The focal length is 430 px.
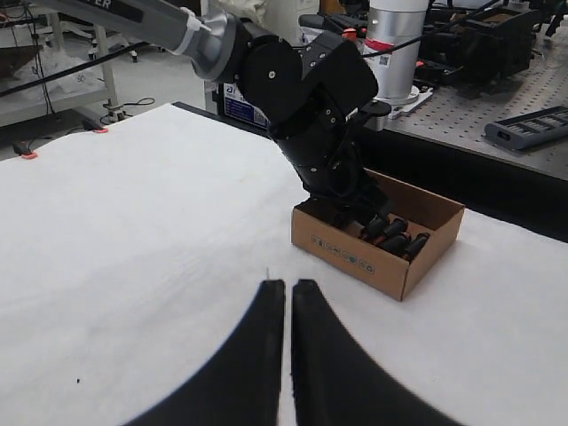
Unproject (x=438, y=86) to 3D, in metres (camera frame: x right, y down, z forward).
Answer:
(0.308, -0.218, 0.884)

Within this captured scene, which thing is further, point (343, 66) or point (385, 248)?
point (385, 248)

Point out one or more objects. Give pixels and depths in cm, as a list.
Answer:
- box [346,253]: 47.3 cm

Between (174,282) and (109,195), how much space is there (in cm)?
21.4

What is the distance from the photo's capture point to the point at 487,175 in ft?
2.091

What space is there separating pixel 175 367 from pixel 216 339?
0.044 m

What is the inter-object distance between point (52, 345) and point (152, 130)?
1.587 ft

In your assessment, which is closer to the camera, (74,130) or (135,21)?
(135,21)

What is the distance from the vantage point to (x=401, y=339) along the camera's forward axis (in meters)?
0.409

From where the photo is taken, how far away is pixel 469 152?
0.641 meters

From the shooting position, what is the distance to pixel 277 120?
40.7 centimetres

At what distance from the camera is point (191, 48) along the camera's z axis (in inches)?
14.48

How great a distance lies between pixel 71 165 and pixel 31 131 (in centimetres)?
224.3

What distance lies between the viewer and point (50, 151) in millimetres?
716

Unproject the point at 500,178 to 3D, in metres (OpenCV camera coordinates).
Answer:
(0.308, -0.021, 0.627)

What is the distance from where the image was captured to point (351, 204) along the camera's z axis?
0.487 m

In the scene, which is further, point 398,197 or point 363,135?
point 363,135

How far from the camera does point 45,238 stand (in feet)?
1.718
